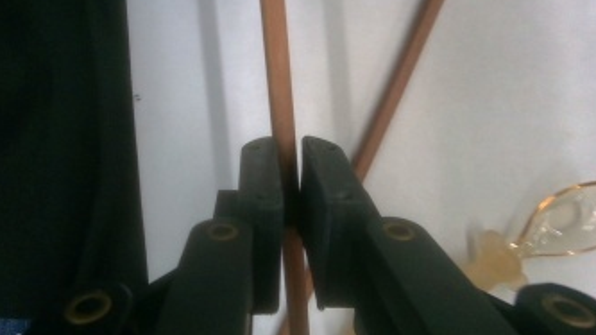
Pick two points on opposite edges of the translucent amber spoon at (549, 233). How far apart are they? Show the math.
Real size ≈ 2.4 cm
Opposite edges: (537, 206), (559, 255)
Size in the image = sqrt((559 - 537)^2 + (255 - 206)^2) = 54 px
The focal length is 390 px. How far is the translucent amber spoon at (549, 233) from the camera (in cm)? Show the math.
Distance = focal length * real size / size in the image = 390 * 2.4 / 54 = 17.3 cm
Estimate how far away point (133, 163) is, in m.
0.169
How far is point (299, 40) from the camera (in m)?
0.166
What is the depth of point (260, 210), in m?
0.073
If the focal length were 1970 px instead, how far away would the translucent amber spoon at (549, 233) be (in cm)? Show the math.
Distance = focal length * real size / size in the image = 1970 * 2.4 / 54 = 87.6 cm
